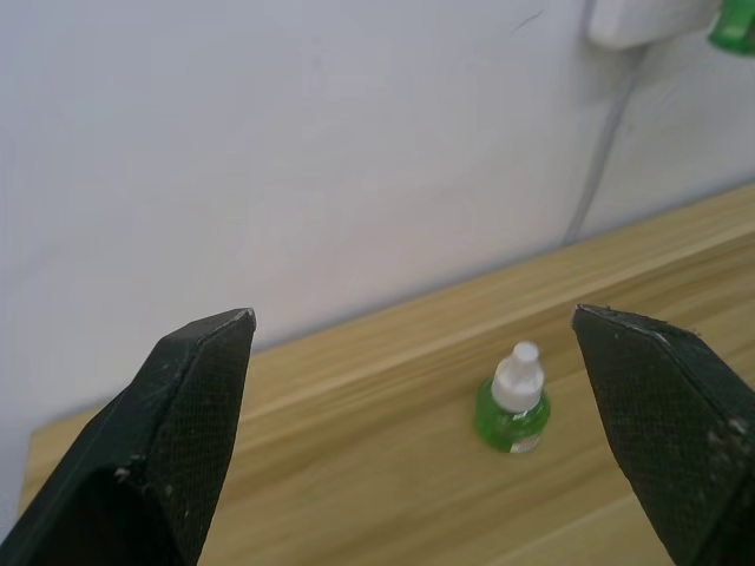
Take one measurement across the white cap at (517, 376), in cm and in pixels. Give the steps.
True size ≈ 2.7 cm
Endpoints: (497, 371), (542, 382)
Size in pixels = √((542 − 497)² + (382 − 371)²) = 46 px
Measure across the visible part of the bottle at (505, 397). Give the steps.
True size ≈ 4.4 cm
Endpoints: (477, 397), (546, 397)
Size in pixels = 546 − 477 = 69 px
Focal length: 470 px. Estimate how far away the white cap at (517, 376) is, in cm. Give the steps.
Depth = focal length × true size ÷ size in pixels = 470 × 2.7 ÷ 46 = 27.6 cm
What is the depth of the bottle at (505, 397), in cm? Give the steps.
Depth = focal length × true size ÷ size in pixels = 470 × 4.4 ÷ 69 = 30.0 cm
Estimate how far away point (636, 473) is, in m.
0.078
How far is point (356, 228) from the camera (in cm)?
32.2
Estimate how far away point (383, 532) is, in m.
0.265
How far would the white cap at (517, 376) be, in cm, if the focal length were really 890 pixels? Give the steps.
Depth = focal length × true size ÷ size in pixels = 890 × 2.7 ÷ 46 = 52.2 cm
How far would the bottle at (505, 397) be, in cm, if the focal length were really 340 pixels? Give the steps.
Depth = focal length × true size ÷ size in pixels = 340 × 4.4 ÷ 69 = 21.7 cm
